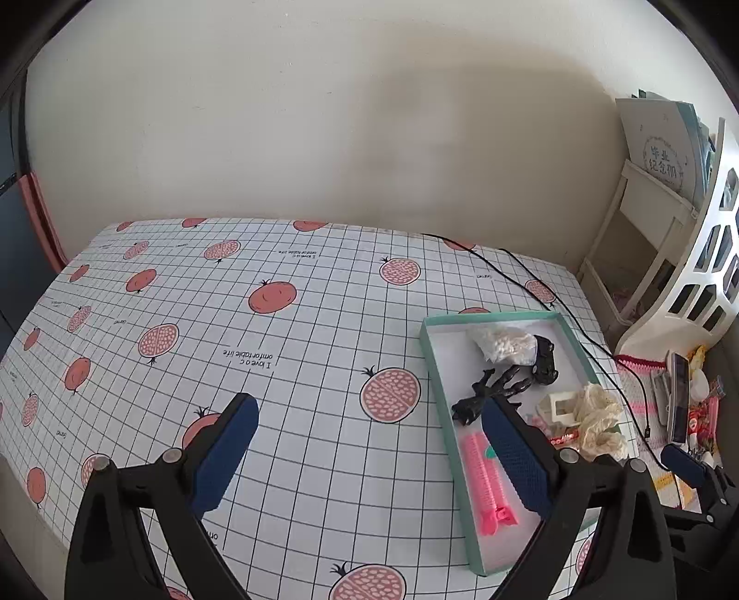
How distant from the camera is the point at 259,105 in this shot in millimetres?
425

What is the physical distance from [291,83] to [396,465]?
2.078ft

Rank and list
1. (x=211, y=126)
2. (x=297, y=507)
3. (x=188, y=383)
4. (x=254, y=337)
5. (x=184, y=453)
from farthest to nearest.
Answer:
(x=211, y=126) → (x=254, y=337) → (x=188, y=383) → (x=297, y=507) → (x=184, y=453)

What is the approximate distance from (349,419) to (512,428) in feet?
0.71

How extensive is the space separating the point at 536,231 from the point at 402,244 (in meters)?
0.33

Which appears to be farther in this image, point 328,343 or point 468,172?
point 468,172

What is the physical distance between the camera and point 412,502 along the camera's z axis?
0.22 metres

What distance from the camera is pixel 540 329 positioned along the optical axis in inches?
14.64

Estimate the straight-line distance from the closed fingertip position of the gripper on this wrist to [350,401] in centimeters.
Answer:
17.0

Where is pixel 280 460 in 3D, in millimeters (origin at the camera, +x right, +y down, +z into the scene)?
(-85, 138, 240)

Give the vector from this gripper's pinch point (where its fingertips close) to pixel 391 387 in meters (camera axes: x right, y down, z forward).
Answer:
(0.025, 0.041, 0.175)

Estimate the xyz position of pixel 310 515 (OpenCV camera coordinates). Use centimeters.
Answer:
(-5.3, 17.7, 20.7)

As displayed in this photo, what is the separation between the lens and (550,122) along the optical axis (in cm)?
35.8

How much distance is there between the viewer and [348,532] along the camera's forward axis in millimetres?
199

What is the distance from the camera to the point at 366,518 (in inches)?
8.24

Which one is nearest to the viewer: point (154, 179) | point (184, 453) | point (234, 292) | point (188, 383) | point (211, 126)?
point (184, 453)

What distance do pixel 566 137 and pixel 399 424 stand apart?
0.59 m

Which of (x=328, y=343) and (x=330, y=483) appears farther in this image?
(x=328, y=343)

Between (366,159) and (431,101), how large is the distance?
0.580 feet

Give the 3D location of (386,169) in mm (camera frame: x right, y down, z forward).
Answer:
(35, -295, 510)

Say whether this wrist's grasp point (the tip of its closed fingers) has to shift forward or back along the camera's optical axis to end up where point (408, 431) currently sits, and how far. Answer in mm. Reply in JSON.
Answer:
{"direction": "forward", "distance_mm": 141}

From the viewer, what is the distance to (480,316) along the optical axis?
34.9cm

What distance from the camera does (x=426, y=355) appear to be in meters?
0.33

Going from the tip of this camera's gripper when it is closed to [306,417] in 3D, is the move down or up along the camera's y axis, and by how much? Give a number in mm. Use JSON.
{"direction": "down", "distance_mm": 67}

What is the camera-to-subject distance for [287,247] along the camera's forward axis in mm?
474

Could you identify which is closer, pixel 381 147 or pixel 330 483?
pixel 330 483

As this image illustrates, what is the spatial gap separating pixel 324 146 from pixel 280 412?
48.9 centimetres
